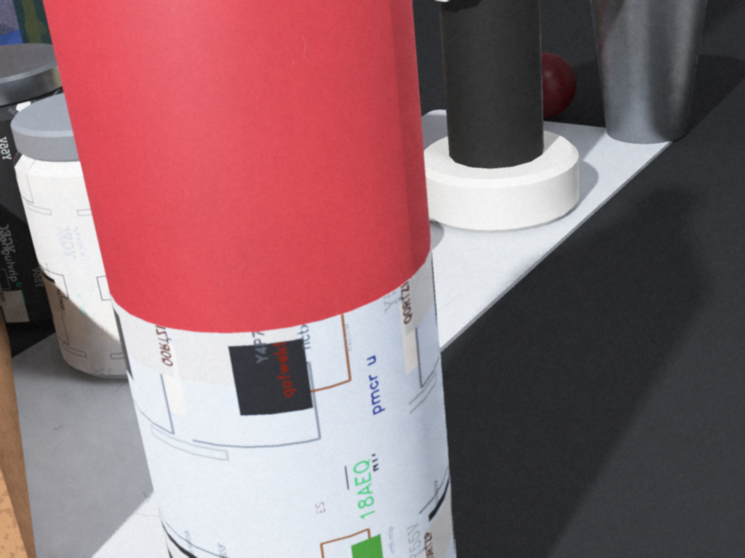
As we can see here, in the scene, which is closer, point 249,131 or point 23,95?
point 249,131

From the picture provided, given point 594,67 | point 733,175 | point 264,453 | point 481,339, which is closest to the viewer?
point 264,453

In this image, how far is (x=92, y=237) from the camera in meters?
0.508

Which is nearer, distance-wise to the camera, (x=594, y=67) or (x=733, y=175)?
(x=733, y=175)

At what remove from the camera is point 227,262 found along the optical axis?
25.1 cm

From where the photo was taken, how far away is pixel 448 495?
324mm

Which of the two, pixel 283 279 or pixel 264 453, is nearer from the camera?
pixel 283 279

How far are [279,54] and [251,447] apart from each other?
10.0 centimetres

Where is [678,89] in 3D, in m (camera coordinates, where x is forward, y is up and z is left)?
(0.755, 0.131, -0.211)

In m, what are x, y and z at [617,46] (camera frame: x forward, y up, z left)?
(0.745, 0.159, -0.167)

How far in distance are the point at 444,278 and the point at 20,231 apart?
23.1cm

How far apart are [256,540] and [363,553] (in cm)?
2.9

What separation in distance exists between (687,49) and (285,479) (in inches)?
22.03

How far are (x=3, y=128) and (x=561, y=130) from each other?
421mm

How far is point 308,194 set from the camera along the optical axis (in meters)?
0.247

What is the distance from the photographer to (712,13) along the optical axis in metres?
1.090

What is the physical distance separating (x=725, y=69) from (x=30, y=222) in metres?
0.627

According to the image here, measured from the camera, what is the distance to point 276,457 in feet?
0.902

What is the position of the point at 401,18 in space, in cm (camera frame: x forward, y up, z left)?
(25.4, 6.1, -0.7)

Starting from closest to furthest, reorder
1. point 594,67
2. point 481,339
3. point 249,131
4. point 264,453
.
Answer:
point 249,131
point 264,453
point 481,339
point 594,67

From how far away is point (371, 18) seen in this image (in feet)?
0.795

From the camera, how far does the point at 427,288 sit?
0.288 metres

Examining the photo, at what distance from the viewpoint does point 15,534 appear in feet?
1.271
